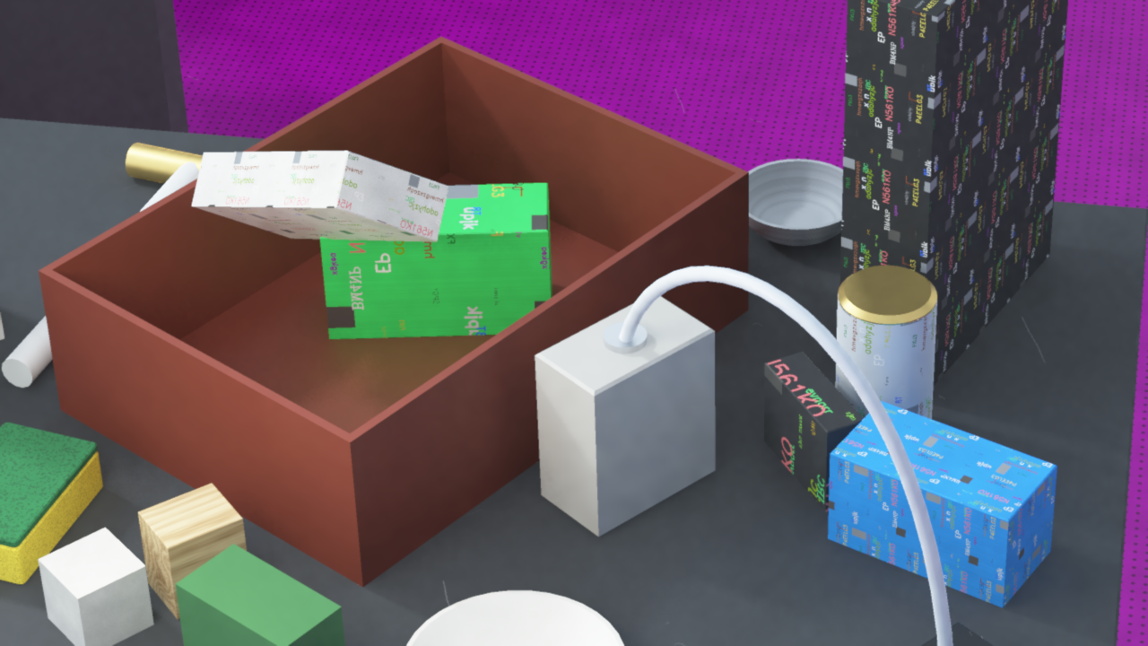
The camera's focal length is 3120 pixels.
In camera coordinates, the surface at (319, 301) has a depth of 2.29 meters.
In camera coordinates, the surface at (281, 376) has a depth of 2.22 meters.
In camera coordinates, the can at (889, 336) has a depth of 2.06 meters.
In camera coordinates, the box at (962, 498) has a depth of 1.97 meters.
